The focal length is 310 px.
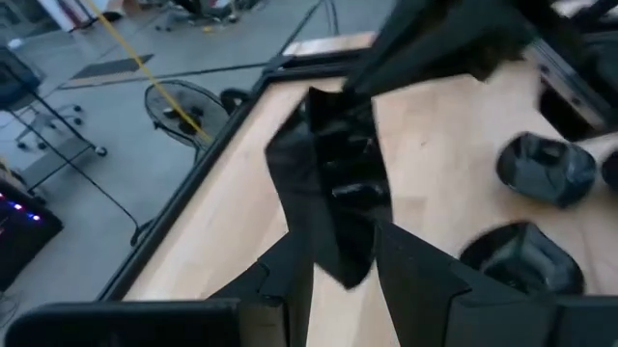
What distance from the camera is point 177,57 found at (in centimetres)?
386.0

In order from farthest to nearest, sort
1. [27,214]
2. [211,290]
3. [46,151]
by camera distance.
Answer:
[46,151] > [27,214] > [211,290]

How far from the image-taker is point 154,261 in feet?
1.399

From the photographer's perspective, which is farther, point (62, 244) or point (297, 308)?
point (62, 244)

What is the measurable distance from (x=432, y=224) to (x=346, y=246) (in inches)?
9.07

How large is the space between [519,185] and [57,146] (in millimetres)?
3691

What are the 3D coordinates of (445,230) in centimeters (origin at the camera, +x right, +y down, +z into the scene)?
(14.3, 5.8, 33.3)

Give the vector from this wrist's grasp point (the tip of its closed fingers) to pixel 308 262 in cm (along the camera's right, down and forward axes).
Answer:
(-1.1, 0.5, -2.3)

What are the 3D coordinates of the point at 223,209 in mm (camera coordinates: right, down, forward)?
(-128, 48, 456)

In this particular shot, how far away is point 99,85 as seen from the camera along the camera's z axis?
13.128 ft

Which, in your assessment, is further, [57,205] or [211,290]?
[57,205]

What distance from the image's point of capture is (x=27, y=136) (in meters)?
3.283

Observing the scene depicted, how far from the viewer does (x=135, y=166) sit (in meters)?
2.377

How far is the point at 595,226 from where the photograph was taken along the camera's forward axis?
291mm

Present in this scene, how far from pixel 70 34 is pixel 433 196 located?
24.544 feet

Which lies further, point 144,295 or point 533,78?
point 533,78

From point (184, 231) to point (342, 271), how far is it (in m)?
0.363

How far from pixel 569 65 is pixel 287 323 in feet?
0.533

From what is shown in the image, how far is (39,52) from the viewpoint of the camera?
5.113 m

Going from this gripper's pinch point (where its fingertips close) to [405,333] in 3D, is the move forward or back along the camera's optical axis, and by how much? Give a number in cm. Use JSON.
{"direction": "back", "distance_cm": 3.0}

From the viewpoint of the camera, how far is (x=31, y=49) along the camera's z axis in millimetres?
5086

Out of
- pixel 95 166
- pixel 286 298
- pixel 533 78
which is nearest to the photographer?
pixel 286 298

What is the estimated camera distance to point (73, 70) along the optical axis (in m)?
4.549

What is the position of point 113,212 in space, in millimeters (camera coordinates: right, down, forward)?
(-1311, 238, 2054)

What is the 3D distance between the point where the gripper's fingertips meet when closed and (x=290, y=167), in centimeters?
5.3

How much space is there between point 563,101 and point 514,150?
205 millimetres

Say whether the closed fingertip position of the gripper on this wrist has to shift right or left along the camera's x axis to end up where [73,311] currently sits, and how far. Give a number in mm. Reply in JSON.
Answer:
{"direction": "left", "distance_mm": 37}
